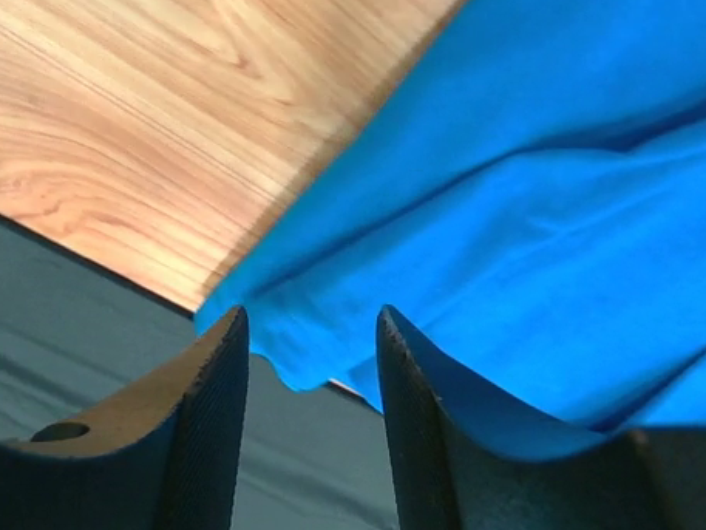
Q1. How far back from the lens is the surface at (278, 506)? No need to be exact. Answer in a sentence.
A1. Its depth is about 26 centimetres.

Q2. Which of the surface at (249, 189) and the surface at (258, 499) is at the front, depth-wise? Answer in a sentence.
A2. That would be the surface at (249, 189).

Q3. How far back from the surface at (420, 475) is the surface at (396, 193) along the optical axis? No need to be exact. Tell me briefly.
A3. by 7 centimetres

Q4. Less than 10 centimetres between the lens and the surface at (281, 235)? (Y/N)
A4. N

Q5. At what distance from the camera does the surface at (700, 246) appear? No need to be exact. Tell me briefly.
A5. Somewhere near 18 centimetres.

